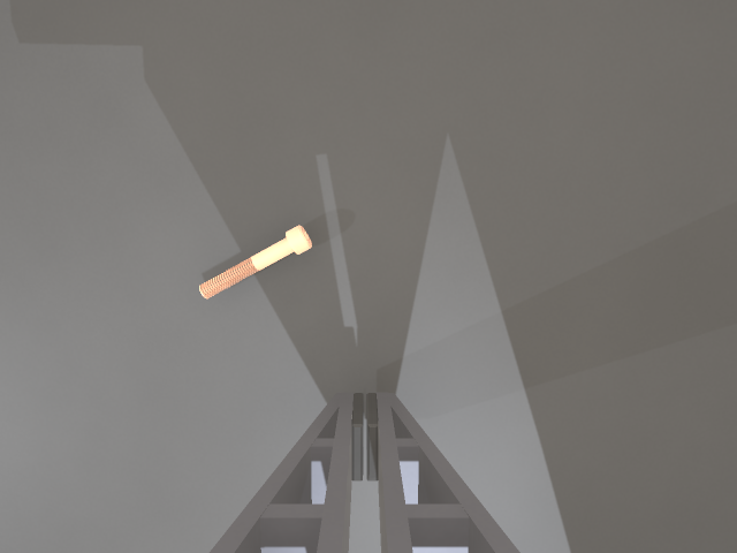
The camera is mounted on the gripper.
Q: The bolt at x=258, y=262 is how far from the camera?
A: Approx. 110 millimetres.
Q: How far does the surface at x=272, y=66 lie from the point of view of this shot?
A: Approx. 108 millimetres.
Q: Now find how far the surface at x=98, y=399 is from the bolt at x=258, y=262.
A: Approx. 59 millimetres.
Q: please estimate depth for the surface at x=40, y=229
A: Approx. 115 millimetres.
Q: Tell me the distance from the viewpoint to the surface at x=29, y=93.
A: Approx. 111 millimetres.
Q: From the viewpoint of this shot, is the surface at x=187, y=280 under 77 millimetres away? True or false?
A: False.
